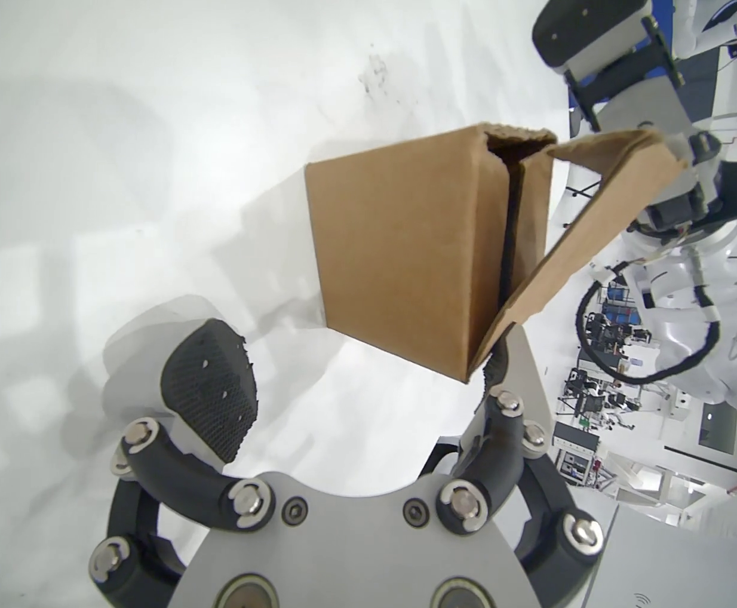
What's the camera's distance to the carton seen at <394, 260>? Tell me briefly.
Answer:
About 10.6 cm from the camera.
How far back from the lens is the spot at pixel <453, 298>? Tell me briefly.
Answer:
Roughly 9.7 cm from the viewpoint.
Please report how much more distance separates the camera from the spot at pixel <426, 34> than from the spot at pixel <361, 303>. Tell me briefly.
Answer:
About 4.3 cm.
Please report the distance between the lens and the spot at pixel <149, 223>. Tell me briefly.
Answer:
The camera is 8.7 cm from the spot at pixel <149, 223>.
Camera distance of the spot at pixel <199, 232>? Tell me briefly.
Answer:
The depth is 9.8 cm.
What is the distance between the camera and the spot at pixel <212, 166>? Tell me briefly.
Answer:
That's 9.8 cm.
Now find how far the carton seen at <394, 260> is from the spot at pixel <453, 298>. Tell me briefly.
Answer:
That's roughly 2.5 cm.
